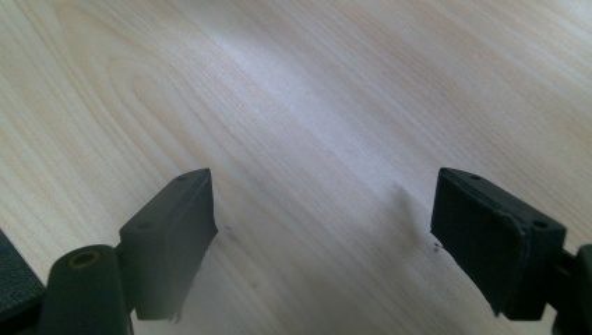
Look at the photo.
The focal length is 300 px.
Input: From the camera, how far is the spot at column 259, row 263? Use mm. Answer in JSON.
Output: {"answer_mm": 110}
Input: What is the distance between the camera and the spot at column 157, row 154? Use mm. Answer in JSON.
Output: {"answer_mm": 119}
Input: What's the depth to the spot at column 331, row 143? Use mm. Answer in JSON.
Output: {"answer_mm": 120}
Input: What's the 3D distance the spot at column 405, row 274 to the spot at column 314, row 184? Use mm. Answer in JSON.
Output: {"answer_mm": 46}
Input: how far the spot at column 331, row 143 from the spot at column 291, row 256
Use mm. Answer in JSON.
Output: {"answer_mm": 46}
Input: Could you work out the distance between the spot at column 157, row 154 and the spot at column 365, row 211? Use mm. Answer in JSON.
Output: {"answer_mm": 83}
